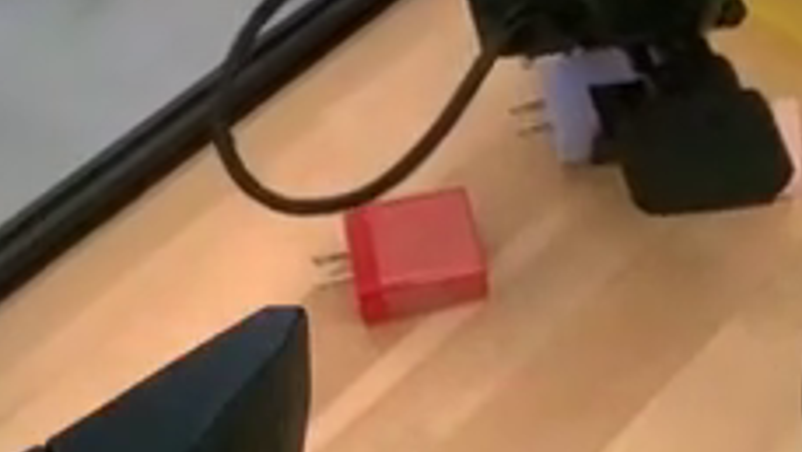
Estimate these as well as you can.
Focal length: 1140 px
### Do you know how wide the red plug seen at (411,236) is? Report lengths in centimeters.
5.5 centimeters

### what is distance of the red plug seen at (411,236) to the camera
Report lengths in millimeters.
The red plug seen at (411,236) sits about 477 millimeters away.

